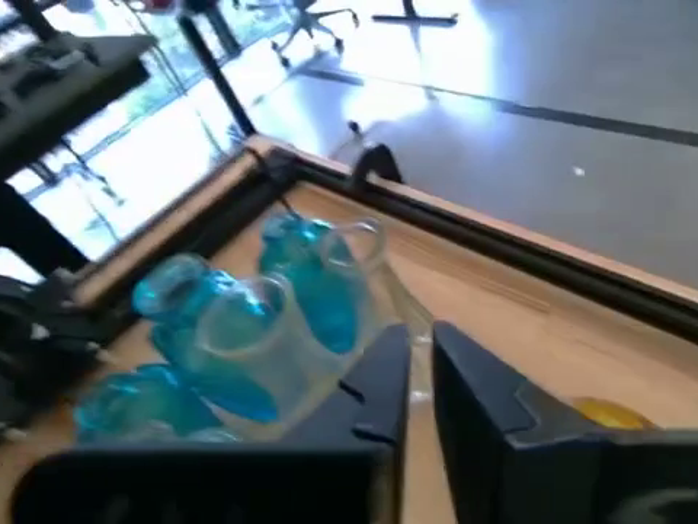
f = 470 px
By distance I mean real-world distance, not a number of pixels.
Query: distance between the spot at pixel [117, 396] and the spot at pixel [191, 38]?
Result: 90.0 in
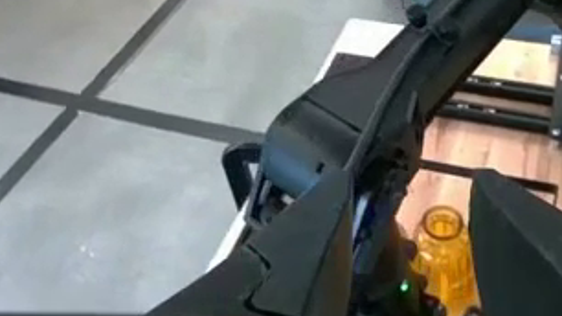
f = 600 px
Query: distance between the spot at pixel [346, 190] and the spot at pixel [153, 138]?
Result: 83.1 in
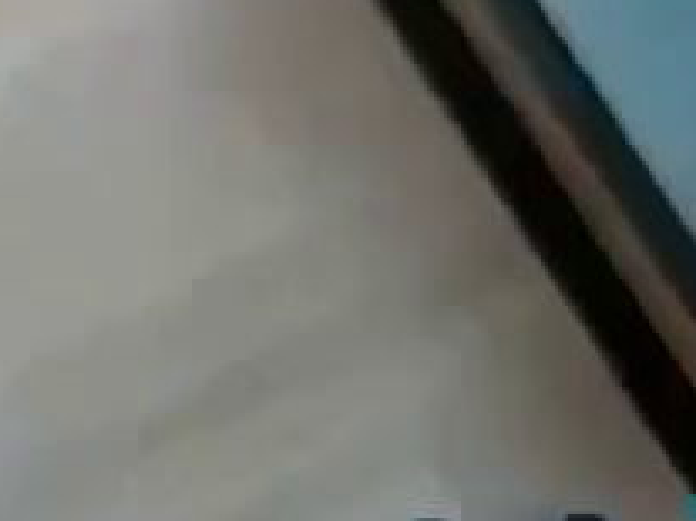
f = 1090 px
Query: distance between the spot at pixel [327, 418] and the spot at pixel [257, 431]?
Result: 0.5 in
